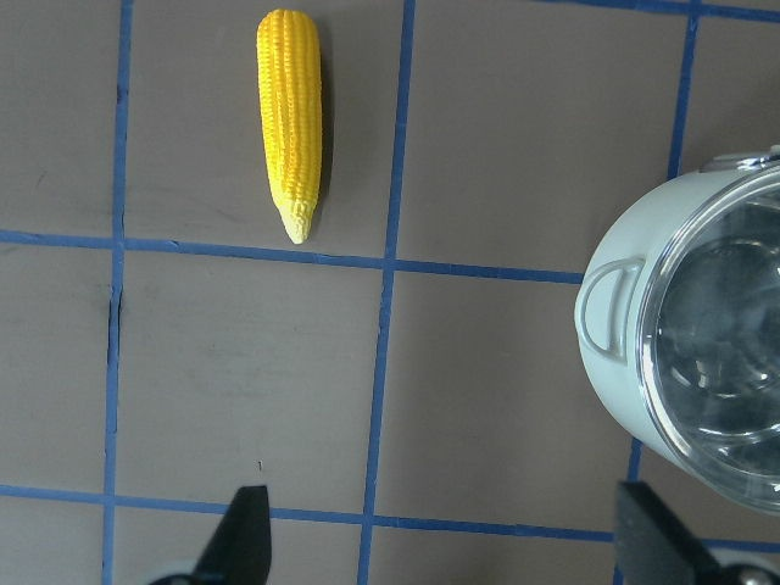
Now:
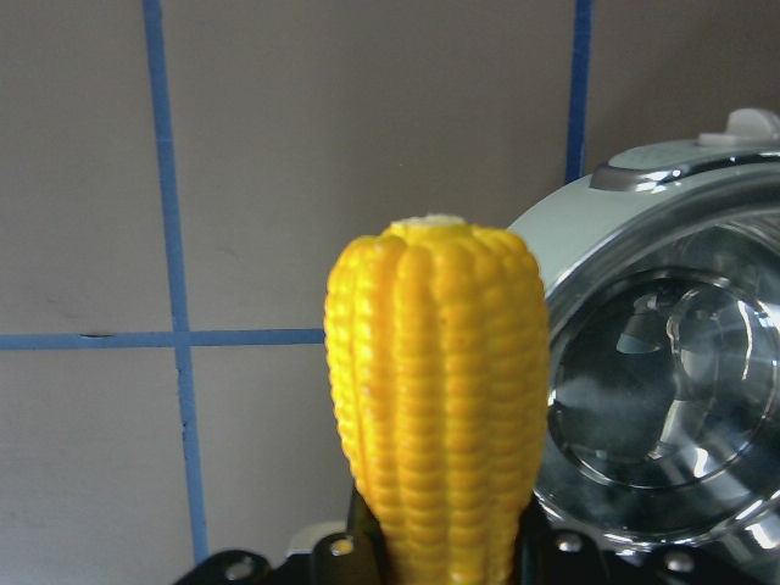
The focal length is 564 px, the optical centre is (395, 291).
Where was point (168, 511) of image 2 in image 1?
[347, 390]
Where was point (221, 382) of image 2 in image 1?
[402, 294]
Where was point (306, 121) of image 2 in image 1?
[489, 119]
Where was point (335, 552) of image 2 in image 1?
on the gripper
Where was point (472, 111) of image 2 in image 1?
[599, 124]
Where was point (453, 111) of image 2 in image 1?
[587, 123]
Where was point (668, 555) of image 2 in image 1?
on the gripper
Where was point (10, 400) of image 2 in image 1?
[248, 293]
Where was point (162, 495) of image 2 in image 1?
[345, 377]
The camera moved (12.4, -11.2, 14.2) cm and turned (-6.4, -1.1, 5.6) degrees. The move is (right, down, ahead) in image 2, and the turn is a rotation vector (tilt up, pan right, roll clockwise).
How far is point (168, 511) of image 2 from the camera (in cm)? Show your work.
In image 1: (347, 390)
Lens distortion: small
With the camera's turn undone = (347, 390) rotated by (6.4, 1.1, -5.6) degrees = (365, 330)
Shift in x = 365 - 168 = 197 px
Pixels from centre = 365 - 395 = -30 px
Depth = (focal length * move right - pixels from centre * move ahead) / shift = (564 * 12.4 - (-30) * 14.2) / 197 = (6993.6 - (-426)) / 197 = 7419.6 / 197 = 37.7 cm
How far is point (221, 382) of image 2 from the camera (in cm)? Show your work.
In image 1: (402, 294)
Lens distortion: small
With the camera's turn undone = (402, 294) rotated by (6.4, 1.1, -5.6) degrees = (410, 230)
Shift in x = 410 - 221 = 189 px
Pixels from centre = 410 - 395 = 15 px
Depth = (focal length * move right - pixels from centre * move ahead) / shift = (564 * 12.4 - 15 * 14.2) / 189 = (6993.6 - 213) / 189 = 6780.6 / 189 = 35.9 cm
